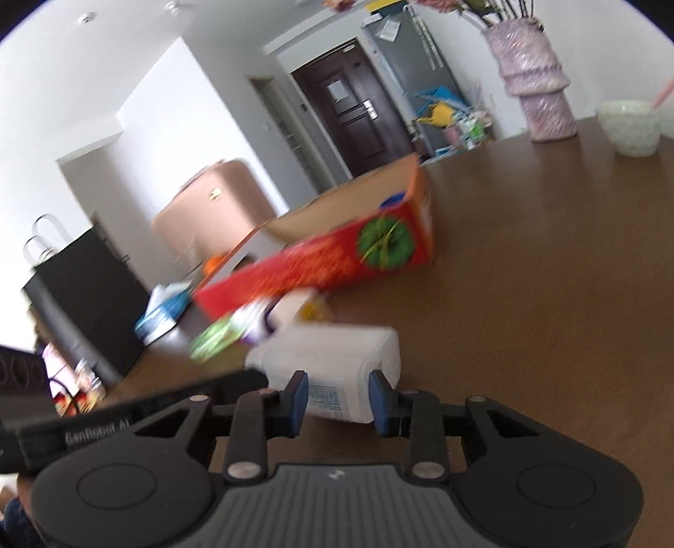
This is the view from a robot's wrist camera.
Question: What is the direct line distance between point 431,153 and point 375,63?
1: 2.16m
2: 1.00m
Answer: 1: 2.16m

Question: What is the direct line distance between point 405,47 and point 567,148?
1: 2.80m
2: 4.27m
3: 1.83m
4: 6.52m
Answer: 1: 2.80m

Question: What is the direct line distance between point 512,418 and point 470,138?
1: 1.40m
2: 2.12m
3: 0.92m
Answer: 2: 2.12m

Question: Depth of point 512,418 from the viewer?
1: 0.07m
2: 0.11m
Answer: 1: 0.07m

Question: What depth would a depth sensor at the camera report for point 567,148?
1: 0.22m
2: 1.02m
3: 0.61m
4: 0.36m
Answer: 4: 0.36m

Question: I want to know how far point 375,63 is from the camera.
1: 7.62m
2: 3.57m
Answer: 2: 3.57m

